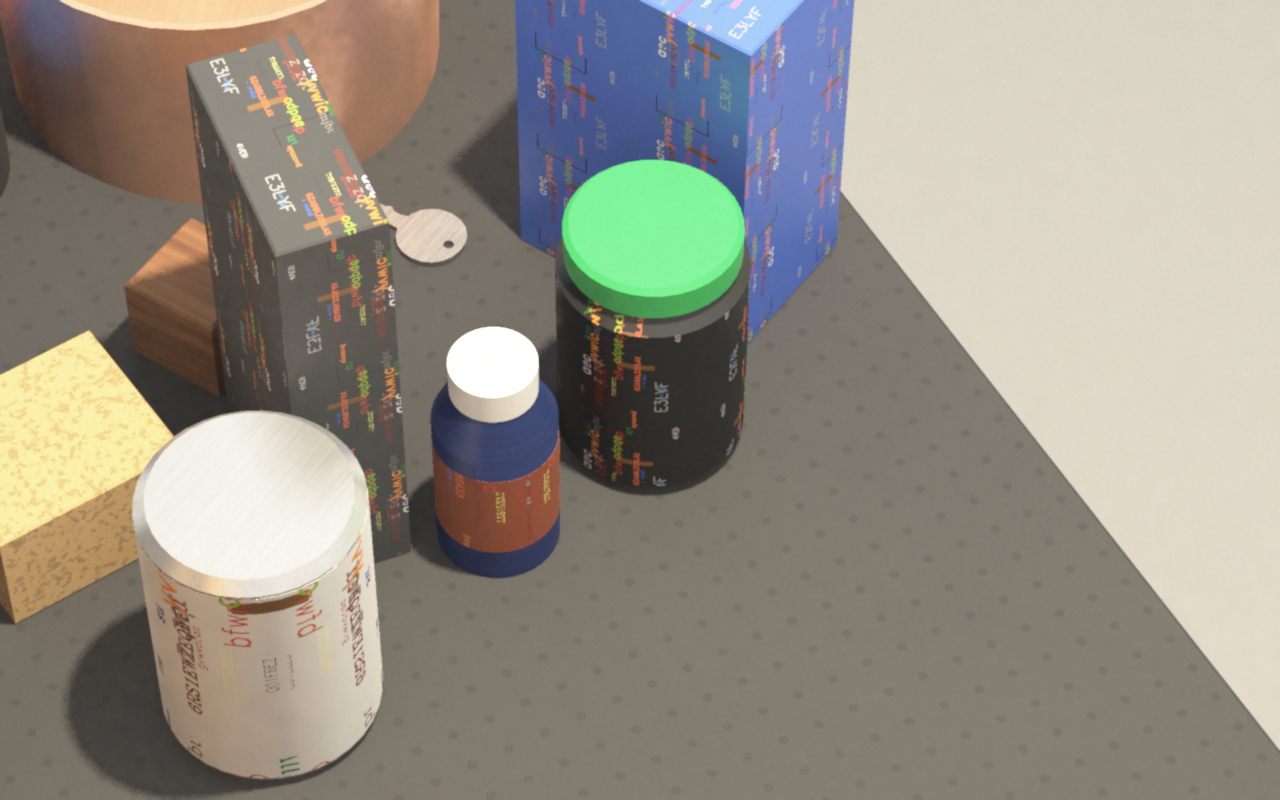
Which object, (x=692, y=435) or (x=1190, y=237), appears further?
(x=1190, y=237)

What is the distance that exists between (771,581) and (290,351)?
20.1cm

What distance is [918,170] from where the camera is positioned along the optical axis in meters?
2.370

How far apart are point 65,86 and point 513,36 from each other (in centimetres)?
18.3

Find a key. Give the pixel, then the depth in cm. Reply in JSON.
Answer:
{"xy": [428, 236], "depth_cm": 139.3}

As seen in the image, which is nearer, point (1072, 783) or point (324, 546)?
point (324, 546)

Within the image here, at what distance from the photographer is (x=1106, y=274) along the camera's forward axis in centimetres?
231.7

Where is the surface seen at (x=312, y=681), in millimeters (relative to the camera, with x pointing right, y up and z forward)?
(-105, -90, 1205)

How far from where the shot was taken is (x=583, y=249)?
1251 mm

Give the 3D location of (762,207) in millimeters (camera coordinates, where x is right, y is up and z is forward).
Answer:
(43, 67, 1313)

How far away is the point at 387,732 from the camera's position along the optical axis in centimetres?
125.8

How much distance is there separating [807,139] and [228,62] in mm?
219

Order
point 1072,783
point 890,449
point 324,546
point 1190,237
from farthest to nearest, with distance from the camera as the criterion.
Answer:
point 1190,237, point 890,449, point 1072,783, point 324,546

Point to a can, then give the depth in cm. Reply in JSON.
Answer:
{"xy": [260, 593], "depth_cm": 116.2}

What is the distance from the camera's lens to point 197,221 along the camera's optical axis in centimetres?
134.9

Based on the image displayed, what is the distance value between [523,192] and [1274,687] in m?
0.883

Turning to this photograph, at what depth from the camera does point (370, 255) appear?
1179 millimetres

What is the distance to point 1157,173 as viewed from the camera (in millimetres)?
2370

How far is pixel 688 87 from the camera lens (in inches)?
50.09
